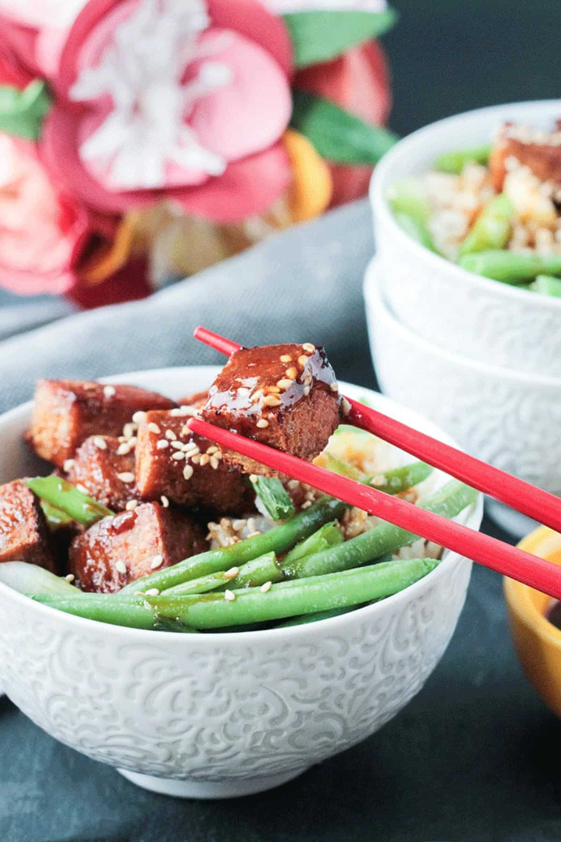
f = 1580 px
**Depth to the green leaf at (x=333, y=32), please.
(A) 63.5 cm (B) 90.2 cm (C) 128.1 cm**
A

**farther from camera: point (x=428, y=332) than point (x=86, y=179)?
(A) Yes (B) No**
B

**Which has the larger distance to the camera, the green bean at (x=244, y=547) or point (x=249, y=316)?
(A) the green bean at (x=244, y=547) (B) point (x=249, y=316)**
B

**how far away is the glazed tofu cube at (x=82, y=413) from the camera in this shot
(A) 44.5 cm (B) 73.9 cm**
A

